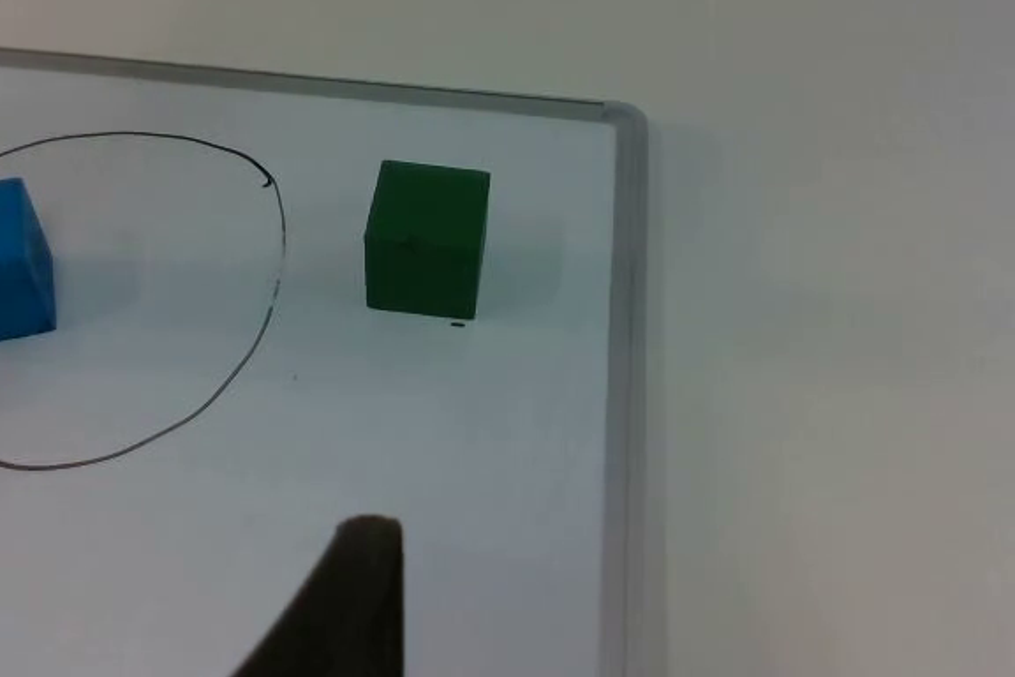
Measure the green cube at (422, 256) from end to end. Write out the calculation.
Actual span: about 6.6 cm
Edges: (416, 313), (433, 166)
Span in pixels = sqrt((433 - 416)^2 + (313 - 166)^2) = 148 px
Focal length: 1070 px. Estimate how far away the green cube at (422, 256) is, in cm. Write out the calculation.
Depth = focal length * actual span / span in pixels = 1070 * 6.6 / 148 = 47.7 cm
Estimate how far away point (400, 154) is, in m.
0.56
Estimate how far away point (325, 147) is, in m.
0.56
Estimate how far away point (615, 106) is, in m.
0.58
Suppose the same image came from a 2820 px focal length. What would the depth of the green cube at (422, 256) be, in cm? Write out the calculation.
Depth = focal length * actual span / span in pixels = 2820 * 6.6 / 148 = 125.8 cm
